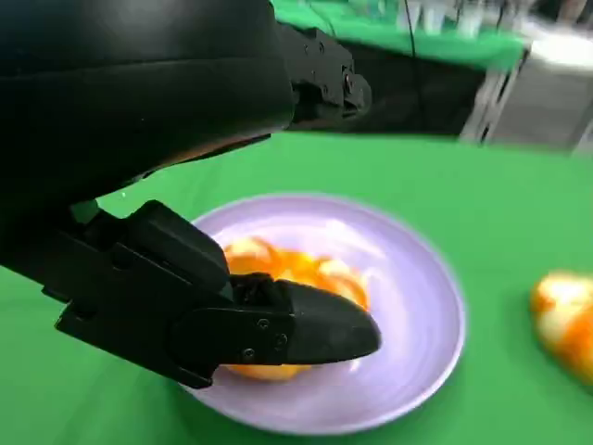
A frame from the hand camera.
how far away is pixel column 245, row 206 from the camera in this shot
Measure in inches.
Roughly 12.4 in from the viewpoint.
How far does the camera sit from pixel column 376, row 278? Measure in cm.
Pixel column 376, row 278 sits about 28.6 cm away.
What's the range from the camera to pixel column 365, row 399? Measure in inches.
8.1 in from the camera.
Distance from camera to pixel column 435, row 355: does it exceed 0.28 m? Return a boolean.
false
